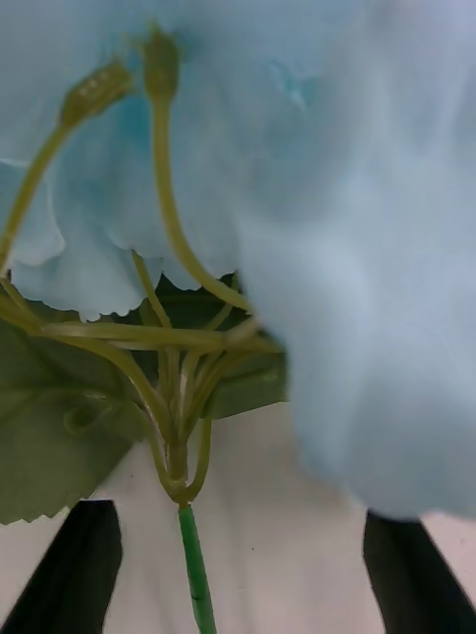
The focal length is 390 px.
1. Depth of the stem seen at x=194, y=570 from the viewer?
0.110 meters
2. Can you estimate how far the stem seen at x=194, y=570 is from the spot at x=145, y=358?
0.062 meters
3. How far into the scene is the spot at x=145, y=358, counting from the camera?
0.115 meters
